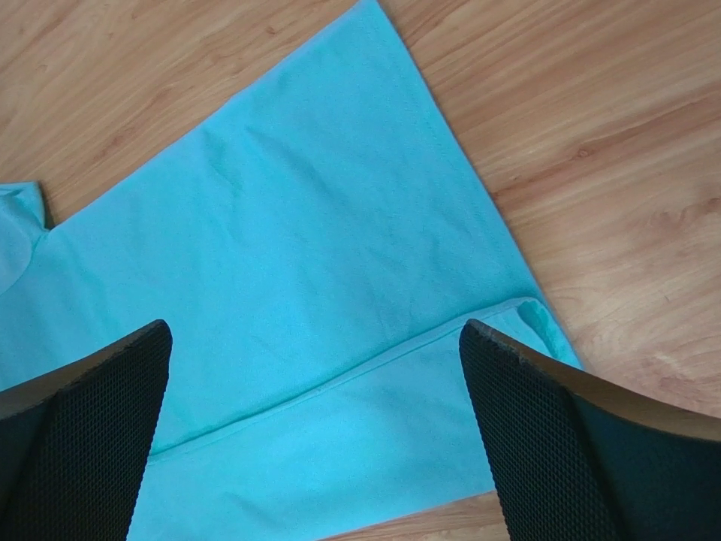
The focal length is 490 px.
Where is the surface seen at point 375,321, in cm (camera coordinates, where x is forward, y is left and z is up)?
(34.5, -1.0, -3.6)

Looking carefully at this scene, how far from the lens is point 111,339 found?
1.402ft

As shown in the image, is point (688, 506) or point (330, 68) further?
point (330, 68)

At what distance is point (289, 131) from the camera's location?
1.186ft

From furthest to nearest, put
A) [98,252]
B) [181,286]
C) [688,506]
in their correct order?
1. [98,252]
2. [181,286]
3. [688,506]

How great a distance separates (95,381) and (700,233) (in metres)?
0.309

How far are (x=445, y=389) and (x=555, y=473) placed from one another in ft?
0.790

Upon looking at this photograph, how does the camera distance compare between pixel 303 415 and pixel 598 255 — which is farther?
pixel 303 415

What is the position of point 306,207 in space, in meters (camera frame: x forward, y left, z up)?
(0.359, 0.041, 0.047)

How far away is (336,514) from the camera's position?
1.178ft

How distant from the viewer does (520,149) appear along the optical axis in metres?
0.311

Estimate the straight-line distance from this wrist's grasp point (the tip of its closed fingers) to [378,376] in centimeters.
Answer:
20.5

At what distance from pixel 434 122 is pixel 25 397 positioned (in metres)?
0.294

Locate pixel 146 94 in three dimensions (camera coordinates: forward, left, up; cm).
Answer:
(40.6, 18.7, 15.4)

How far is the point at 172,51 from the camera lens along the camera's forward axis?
39.5 centimetres

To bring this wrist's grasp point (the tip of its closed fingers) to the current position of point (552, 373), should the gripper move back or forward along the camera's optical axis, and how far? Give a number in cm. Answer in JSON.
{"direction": "back", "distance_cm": 4.7}

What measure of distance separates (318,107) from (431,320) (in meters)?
0.173

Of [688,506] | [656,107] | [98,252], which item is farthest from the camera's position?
[98,252]

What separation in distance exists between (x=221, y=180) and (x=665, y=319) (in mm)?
316

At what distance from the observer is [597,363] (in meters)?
0.301

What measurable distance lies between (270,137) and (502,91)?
16.8cm

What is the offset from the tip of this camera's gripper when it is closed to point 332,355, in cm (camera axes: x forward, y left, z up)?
(20.8, 0.8, -4.6)

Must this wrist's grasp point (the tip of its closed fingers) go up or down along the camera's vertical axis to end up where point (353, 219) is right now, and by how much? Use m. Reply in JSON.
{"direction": "up", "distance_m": 0.053}

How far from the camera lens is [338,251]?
0.352 metres

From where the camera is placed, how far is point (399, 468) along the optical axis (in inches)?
13.44

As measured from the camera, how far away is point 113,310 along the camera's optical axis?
42.6 centimetres
